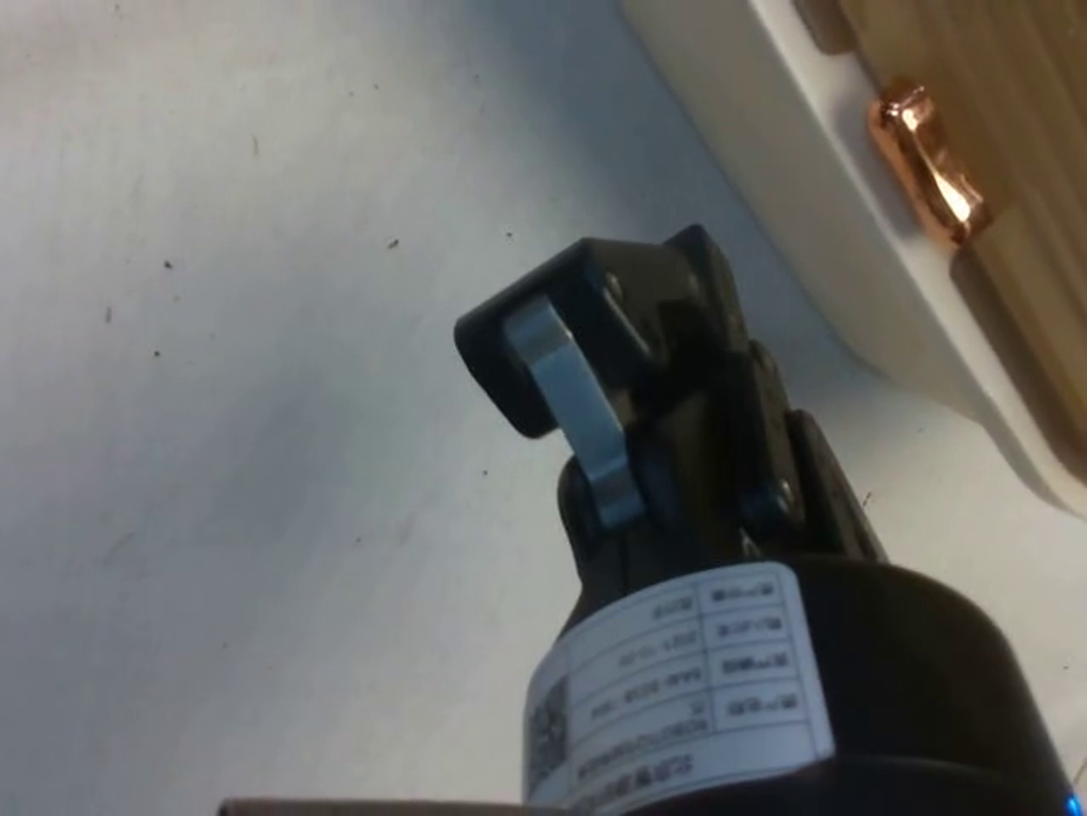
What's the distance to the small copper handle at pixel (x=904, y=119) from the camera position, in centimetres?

~23.3 cm

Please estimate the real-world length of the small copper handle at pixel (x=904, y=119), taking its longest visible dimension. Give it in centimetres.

~4.3 cm

